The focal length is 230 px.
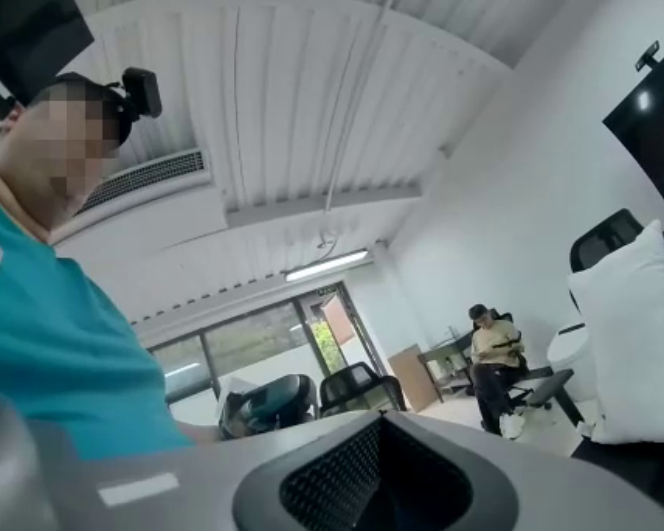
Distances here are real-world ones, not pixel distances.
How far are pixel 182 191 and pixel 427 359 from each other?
10.761 feet

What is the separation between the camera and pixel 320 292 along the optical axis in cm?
420.6

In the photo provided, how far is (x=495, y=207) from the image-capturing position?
199.4 cm

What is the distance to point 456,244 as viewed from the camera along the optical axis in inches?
101.57

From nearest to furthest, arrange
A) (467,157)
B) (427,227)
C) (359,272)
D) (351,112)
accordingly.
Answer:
(351,112), (467,157), (427,227), (359,272)

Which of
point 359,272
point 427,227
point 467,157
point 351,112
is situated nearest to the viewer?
point 351,112

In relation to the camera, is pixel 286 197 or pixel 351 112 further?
pixel 286 197

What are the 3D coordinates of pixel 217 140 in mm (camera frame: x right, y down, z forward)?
(-859, -922, 1651)

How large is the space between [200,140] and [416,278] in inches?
123.43

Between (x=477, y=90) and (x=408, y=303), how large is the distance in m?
3.060

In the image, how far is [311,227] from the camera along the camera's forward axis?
3.050 meters

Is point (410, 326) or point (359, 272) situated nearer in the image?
point (410, 326)

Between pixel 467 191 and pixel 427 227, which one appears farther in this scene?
pixel 427 227

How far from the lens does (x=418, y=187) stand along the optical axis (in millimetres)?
2990

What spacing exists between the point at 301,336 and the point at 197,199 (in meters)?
2.720

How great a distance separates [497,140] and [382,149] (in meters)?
1.139

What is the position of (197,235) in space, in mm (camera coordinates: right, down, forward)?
(-1113, -267, 1912)

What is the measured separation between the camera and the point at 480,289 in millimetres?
2368

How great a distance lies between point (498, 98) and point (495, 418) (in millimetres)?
2751

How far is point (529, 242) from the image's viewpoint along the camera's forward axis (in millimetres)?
1712

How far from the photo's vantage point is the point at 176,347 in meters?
3.350

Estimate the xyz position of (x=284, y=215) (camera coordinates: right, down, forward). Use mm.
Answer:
(-474, -503, 2394)

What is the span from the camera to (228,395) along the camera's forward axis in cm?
27.4
